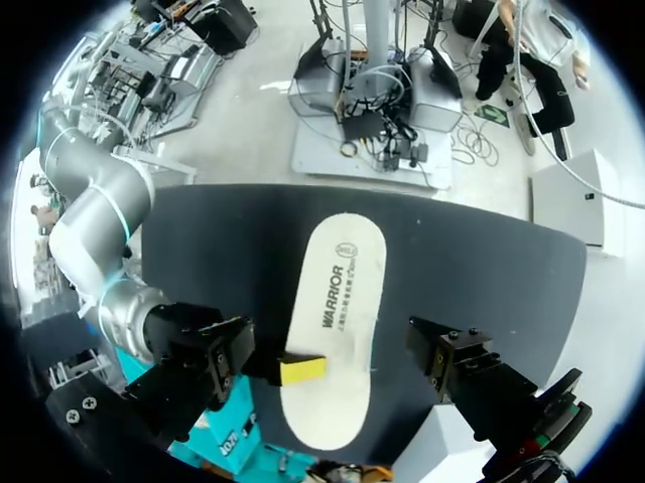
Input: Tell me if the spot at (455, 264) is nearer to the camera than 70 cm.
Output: Yes.
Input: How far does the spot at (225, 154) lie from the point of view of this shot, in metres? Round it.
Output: 1.18 m.
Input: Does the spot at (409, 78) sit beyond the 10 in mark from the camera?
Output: Yes.
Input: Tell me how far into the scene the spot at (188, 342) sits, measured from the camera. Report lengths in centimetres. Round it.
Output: 6 cm.
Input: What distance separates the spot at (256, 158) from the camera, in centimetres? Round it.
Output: 114 cm.
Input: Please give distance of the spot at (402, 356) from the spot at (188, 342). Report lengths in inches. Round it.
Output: 14 in.
